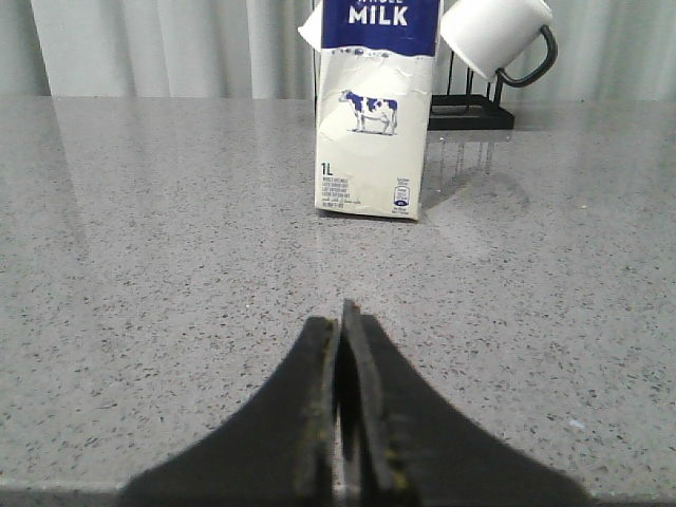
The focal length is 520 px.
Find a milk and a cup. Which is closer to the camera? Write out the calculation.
Milk: pixel (378, 42), depth ≈ 31.4 cm
Cup: pixel (487, 32), depth ≈ 51.9 cm
Depths: 31.4 < 51.9
Closer: milk
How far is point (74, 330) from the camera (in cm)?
25.1
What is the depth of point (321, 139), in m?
0.344
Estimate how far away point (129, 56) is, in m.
0.748
